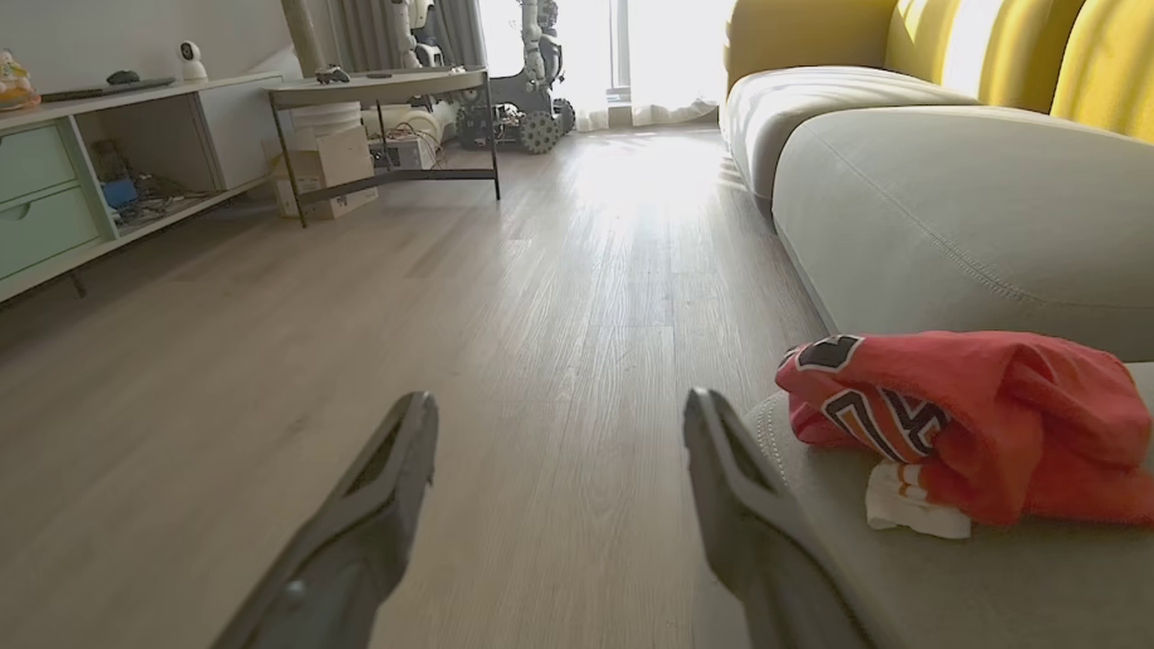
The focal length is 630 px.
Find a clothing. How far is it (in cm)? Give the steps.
Location: (1006, 411)
Opposite edges: (969, 515), (972, 332)
Size in pixels = √((972 - 969)² + (515 - 332)²) = 183 px
Actual size ≈ 8.4 cm
Depth = focal length · actual size / size in pixels = 630 · 8.4 / 183 = 28.9 cm
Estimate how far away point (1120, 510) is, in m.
0.273
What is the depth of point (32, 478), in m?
1.040
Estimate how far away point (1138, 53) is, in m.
1.120
